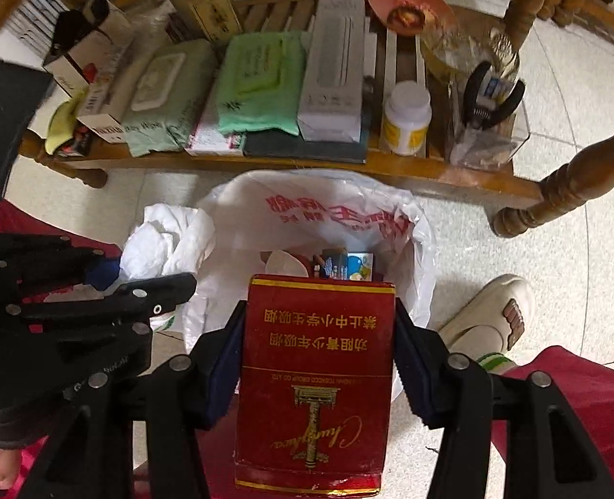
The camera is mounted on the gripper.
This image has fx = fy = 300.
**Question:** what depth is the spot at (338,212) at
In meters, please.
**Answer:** 0.33 m

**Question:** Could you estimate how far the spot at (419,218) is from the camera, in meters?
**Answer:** 0.26 m

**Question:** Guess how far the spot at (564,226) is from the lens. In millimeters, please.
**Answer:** 424 mm

